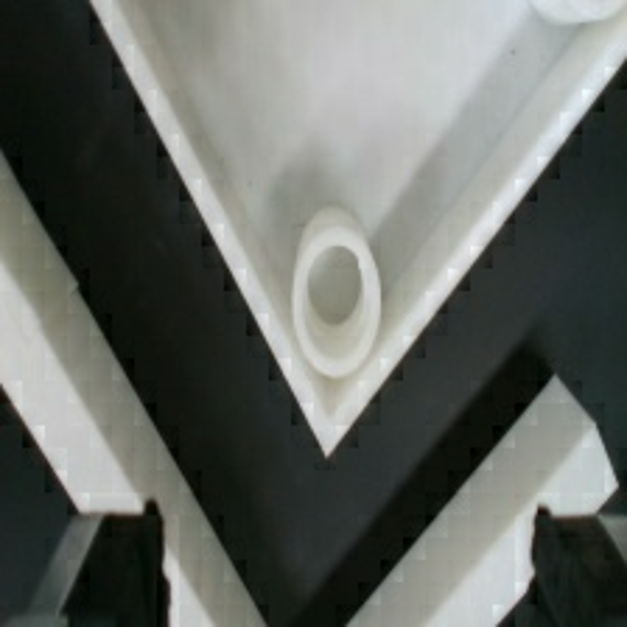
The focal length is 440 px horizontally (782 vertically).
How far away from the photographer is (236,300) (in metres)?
0.190

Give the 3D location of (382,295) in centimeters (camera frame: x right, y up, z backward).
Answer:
(2.8, 0.3, -19.1)

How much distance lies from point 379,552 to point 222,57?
14.4cm

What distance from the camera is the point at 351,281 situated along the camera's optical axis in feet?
0.618

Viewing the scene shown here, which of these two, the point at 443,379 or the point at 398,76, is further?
the point at 443,379

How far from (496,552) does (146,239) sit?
0.162 meters

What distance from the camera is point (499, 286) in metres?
0.194

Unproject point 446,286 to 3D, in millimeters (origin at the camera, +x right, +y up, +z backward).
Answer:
(52, 5, -180)

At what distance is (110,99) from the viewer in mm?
175

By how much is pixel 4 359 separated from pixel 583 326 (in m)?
0.239

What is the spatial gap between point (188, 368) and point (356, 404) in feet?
0.242

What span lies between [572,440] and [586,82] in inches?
3.12

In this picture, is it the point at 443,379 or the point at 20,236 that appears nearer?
the point at 20,236

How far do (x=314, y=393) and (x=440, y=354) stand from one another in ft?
0.190

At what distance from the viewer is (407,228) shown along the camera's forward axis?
0.186m

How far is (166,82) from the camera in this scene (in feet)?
0.542

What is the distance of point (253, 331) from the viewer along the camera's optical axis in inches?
7.59

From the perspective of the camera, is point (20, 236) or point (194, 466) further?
point (194, 466)

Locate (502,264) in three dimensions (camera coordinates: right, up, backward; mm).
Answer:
(80, 11, -192)

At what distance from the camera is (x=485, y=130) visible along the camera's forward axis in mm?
182

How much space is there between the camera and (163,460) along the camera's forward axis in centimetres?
19.4
